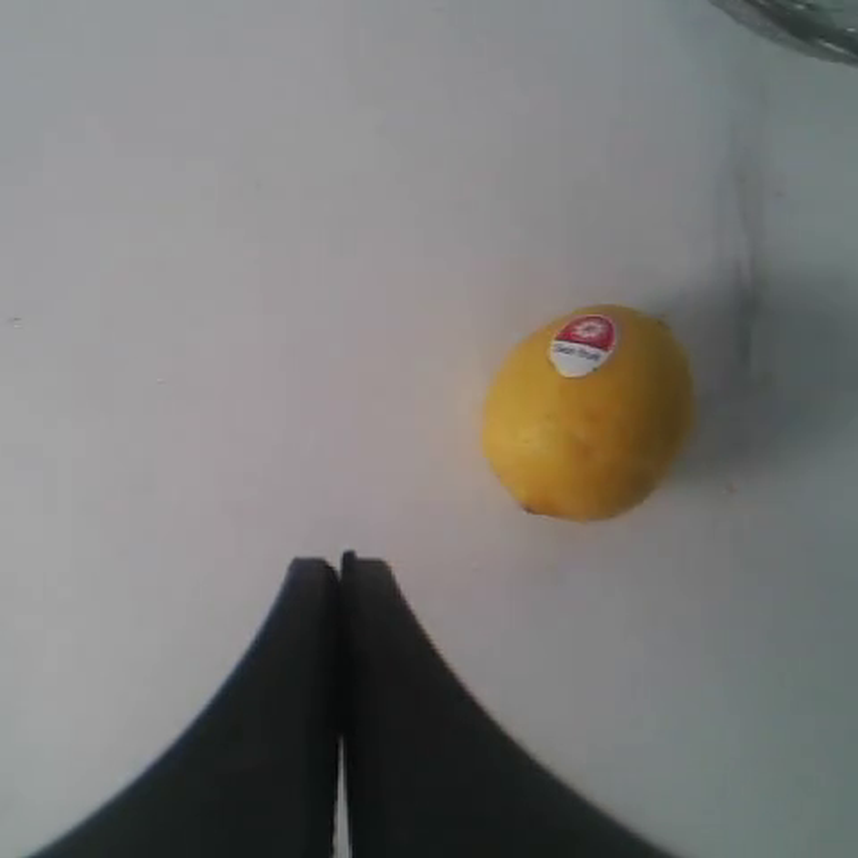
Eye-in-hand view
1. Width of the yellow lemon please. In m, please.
0.06 m or so.
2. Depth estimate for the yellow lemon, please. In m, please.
The depth is 0.23 m.
